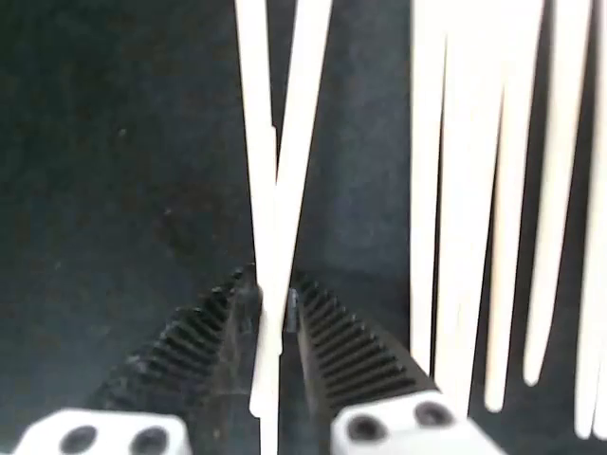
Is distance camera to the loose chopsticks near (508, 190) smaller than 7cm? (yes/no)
no
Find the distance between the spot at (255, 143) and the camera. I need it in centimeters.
10.6cm
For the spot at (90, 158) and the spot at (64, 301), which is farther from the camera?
the spot at (64, 301)
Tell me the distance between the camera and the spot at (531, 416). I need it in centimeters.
15.4cm
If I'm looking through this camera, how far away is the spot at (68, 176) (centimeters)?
11.1cm
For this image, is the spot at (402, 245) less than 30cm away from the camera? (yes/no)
yes
